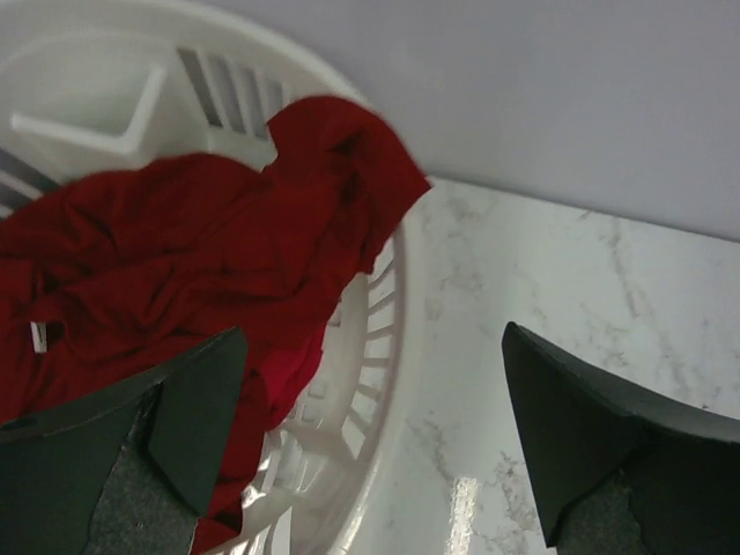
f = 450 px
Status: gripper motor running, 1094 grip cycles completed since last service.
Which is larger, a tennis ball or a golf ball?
A tennis ball
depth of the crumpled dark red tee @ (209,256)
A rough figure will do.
37 centimetres
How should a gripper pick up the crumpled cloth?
Pinch a raised fold and lift slowly
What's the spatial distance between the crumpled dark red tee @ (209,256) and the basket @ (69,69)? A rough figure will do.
16 centimetres
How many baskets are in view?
Just one
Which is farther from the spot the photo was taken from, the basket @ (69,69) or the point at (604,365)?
the point at (604,365)
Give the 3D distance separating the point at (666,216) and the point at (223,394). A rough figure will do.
48 centimetres
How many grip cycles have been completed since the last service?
The gripper has completed 1094 grip cycles since its last service.
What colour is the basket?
The basket is white.
